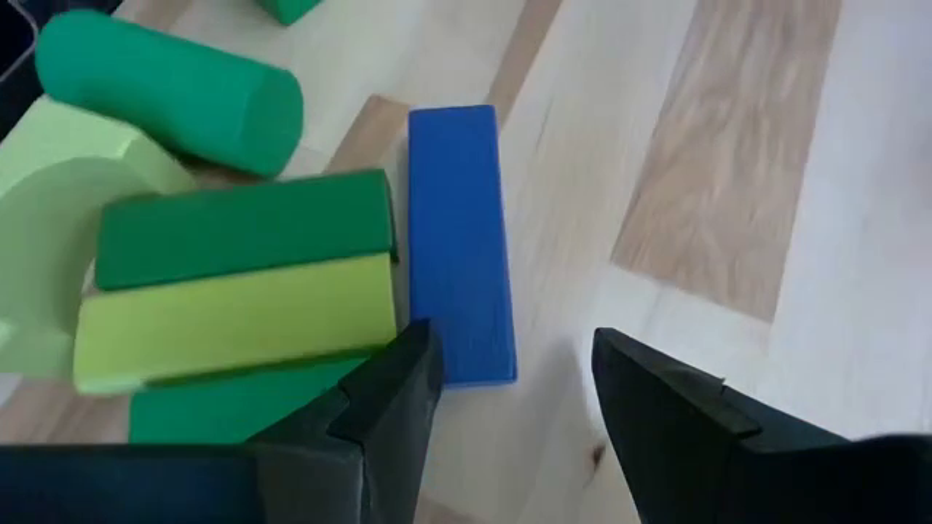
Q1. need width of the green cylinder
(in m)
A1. 0.025 m

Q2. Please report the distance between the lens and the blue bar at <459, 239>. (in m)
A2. 0.115 m

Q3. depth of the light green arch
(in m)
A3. 0.109 m

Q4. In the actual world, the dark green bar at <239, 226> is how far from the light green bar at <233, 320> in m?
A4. 0.023 m

